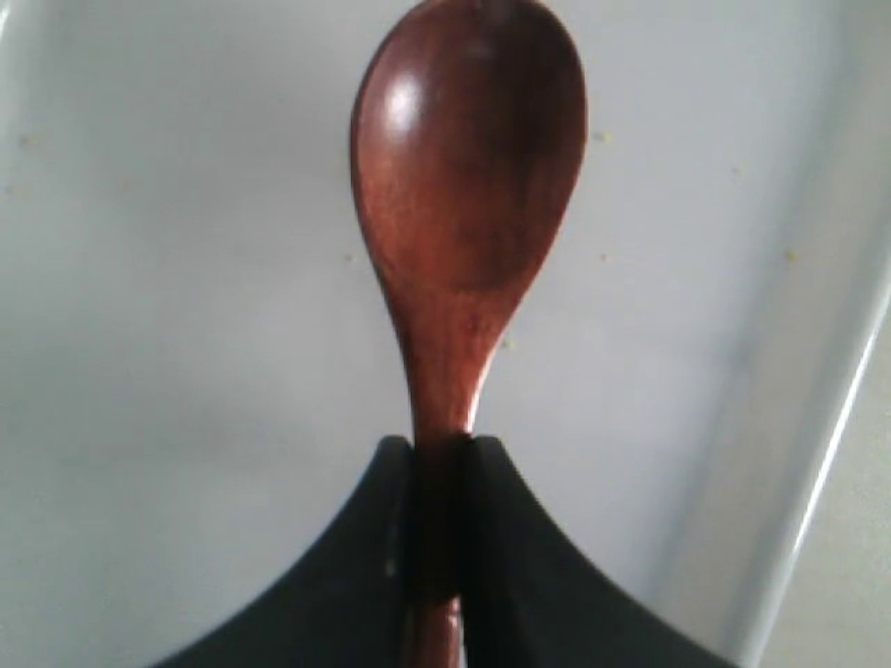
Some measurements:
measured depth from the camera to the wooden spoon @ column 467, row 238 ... 10.2 cm
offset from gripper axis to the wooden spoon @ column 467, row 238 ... Right 0.4 cm; up 4.5 cm
